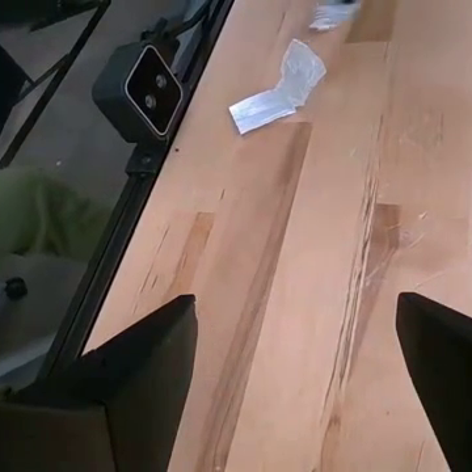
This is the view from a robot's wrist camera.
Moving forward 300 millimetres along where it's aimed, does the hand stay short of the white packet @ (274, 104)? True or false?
false

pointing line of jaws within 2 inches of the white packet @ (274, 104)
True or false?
true

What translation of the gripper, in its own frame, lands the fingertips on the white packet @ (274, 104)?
left 4 millimetres, up 39 millimetres and forward 190 millimetres

